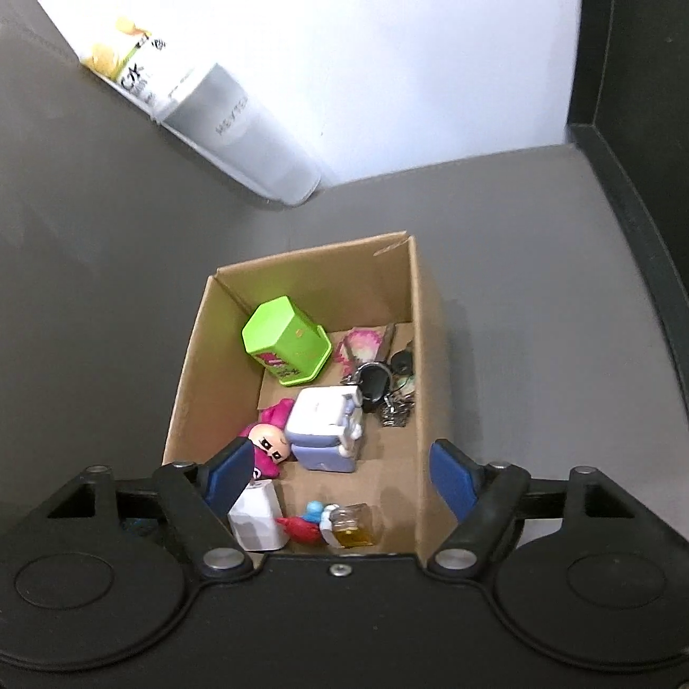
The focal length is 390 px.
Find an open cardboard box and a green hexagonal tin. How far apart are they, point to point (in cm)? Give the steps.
Open cardboard box: at (428, 329), depth: about 21.2 cm
Green hexagonal tin: at (285, 339), depth: about 27.7 cm
Offset in the image plane: about 8.7 cm
Depth offset = 27.7 - 21.2 = 6.5 cm
Straight-line distance = sqrt(offset in the image plane^2 + depth offset^2) = sqrt(8.7^2 + 6.5^2) = 10.9 cm
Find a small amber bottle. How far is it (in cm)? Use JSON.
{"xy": [354, 525], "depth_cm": 21.3}
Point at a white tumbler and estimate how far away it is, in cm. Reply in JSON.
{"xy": [245, 133], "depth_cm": 32.7}
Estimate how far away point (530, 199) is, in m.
0.308
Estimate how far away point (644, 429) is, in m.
0.200
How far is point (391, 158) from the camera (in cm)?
39.3
